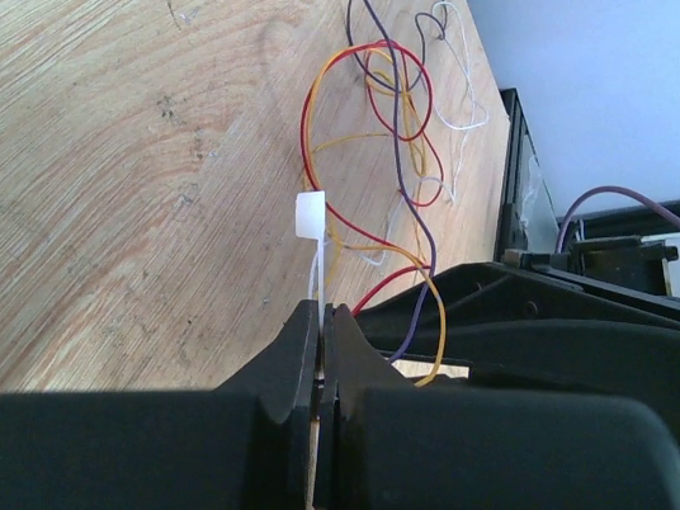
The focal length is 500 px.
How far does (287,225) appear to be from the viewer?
0.241 meters

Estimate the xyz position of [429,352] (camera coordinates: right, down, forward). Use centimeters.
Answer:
(3.1, 3.4, 17.5)

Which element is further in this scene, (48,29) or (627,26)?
(627,26)

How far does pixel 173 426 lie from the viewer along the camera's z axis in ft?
0.105

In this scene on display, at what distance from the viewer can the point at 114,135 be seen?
0.548 ft

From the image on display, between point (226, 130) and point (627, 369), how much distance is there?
173mm

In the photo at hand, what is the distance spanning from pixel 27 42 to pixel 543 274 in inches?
7.81

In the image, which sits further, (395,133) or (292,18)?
(395,133)

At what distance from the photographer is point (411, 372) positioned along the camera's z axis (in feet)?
1.067

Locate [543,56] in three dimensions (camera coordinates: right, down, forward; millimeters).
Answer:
(269, -263, 665)

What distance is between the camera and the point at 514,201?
61.3cm

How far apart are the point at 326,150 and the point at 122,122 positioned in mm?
130

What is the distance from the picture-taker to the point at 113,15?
17.2cm

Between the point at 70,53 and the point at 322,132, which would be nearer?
the point at 70,53

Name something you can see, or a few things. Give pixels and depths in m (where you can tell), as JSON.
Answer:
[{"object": "counter", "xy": [104, 143], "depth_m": 0.163}, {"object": "wires", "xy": [396, 143]}, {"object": "zip tie", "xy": [311, 217]}]

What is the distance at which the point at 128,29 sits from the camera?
0.579 feet

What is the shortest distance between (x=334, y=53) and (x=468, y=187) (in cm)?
23.4

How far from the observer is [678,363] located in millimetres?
138
